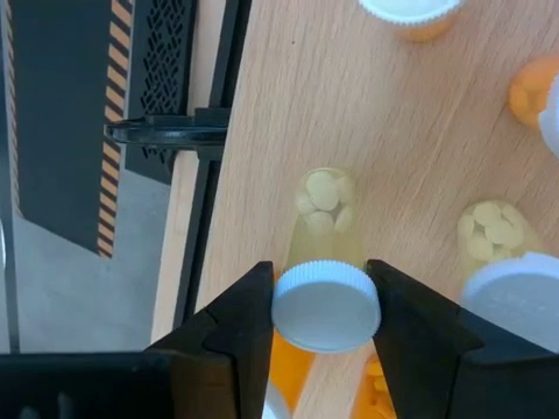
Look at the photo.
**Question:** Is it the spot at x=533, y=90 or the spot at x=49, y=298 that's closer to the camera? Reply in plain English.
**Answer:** Going with the spot at x=533, y=90.

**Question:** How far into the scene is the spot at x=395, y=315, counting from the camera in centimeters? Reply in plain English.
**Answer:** Roughly 8.1 cm from the viewpoint.

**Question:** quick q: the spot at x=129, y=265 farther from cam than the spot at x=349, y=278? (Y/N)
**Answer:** Y

